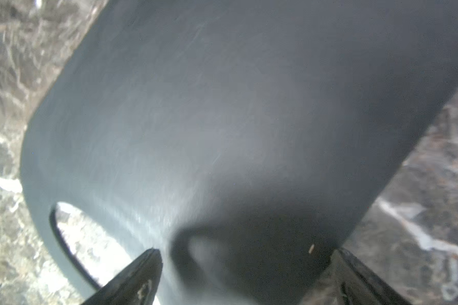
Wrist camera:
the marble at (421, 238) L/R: Right
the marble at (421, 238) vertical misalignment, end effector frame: 0.4 inches up
